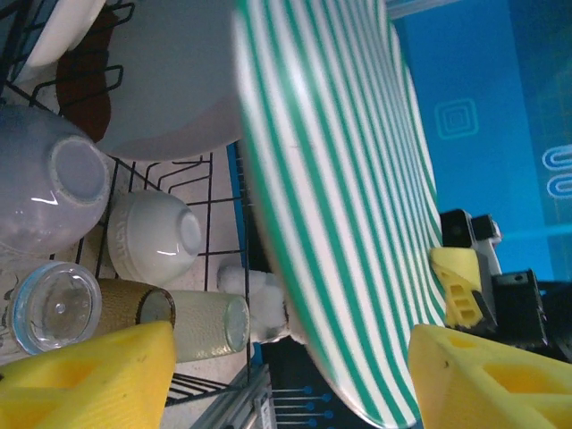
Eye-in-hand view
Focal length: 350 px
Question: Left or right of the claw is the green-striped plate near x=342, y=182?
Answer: Right, that's it.

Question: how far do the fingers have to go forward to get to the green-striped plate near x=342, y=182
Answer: Around 5.3 cm to go.

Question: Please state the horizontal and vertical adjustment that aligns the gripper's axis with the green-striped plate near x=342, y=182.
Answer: It's 1.9 cm to the right and 2.5 cm up.

